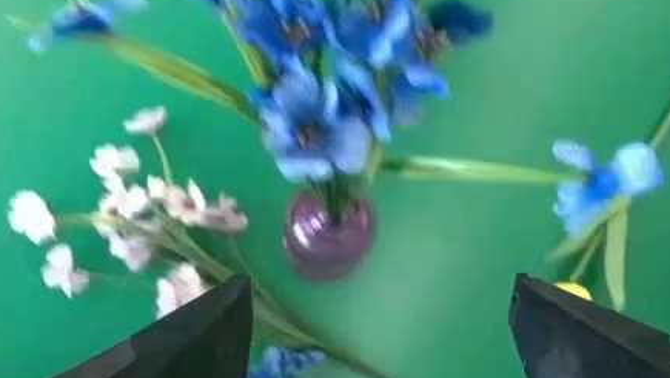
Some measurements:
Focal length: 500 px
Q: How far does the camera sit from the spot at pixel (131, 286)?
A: 371 millimeters.
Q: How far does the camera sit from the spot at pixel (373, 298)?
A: 386 millimeters.
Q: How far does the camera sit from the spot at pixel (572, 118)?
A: 442 millimeters.
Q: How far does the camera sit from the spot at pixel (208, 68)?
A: 423 millimeters.
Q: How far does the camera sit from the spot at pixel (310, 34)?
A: 159 millimeters.
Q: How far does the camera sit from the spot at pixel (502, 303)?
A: 393 millimeters.
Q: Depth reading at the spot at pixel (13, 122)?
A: 397 millimeters, roughly.
